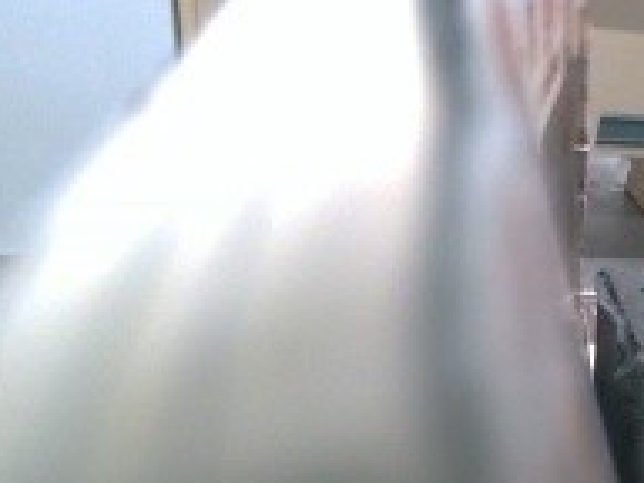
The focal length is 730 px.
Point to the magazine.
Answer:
(270,394)

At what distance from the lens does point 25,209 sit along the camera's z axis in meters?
1.487

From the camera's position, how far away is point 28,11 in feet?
4.339

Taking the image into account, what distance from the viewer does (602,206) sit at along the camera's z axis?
6.583ft

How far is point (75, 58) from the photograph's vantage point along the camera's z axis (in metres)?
1.353

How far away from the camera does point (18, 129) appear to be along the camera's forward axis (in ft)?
4.648

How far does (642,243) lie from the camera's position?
1.830 meters

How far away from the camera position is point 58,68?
136.3cm
